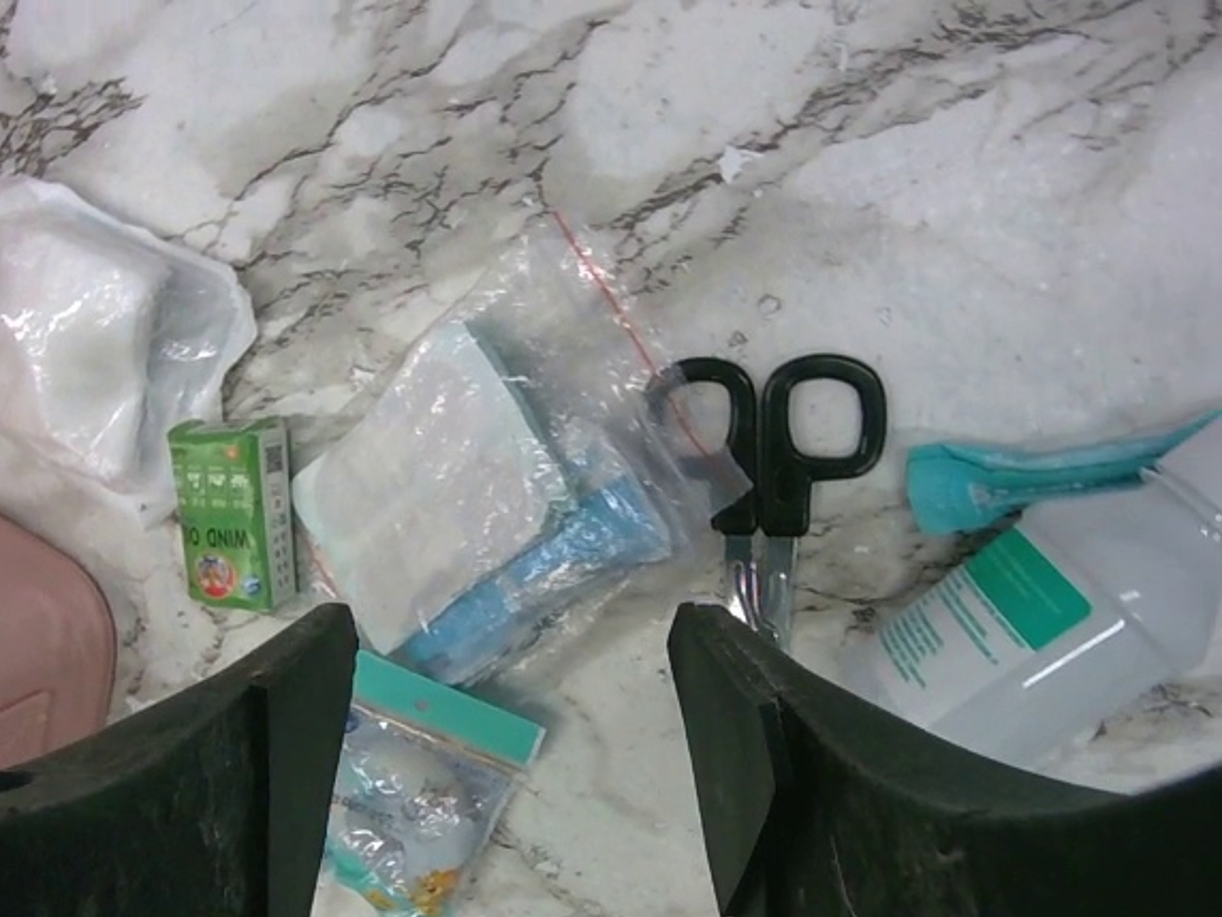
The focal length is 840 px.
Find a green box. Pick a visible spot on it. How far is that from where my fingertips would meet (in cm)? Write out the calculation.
Where the fingertips would meet: at (514, 620), depth ≈ 14.9 cm
Green box: at (233, 514), depth ≈ 25.6 cm
Forward = object depth - fingertip depth = 25.6 - 14.9 = 10.7 cm
Right of the fingertips ≈ -9.1 cm
Down from the fingertips ≈ -1.9 cm
Distance = sqrt(forward^2 + right^2 + down^2) = sqrt(10.7^2 + (-9.1)^2 + (-1.9)^2) = 14.2 cm
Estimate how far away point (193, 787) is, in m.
0.080
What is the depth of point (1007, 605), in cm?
17.8
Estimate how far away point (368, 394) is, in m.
0.258
